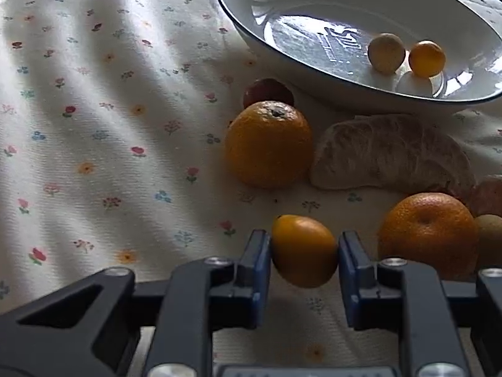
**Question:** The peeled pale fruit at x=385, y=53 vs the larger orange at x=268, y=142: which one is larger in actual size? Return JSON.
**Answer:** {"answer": "larger orange"}

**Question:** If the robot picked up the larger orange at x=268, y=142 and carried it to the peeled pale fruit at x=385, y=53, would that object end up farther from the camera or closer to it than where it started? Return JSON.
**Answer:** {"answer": "farther"}

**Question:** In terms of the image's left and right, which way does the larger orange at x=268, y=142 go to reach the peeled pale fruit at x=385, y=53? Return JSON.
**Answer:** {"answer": "right"}

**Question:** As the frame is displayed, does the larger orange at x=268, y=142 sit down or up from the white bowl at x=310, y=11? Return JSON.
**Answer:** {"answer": "down"}

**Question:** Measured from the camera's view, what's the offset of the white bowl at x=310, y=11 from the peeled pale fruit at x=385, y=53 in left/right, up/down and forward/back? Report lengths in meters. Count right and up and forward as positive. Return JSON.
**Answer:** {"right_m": -0.048, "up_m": 0.040, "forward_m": 0.047}

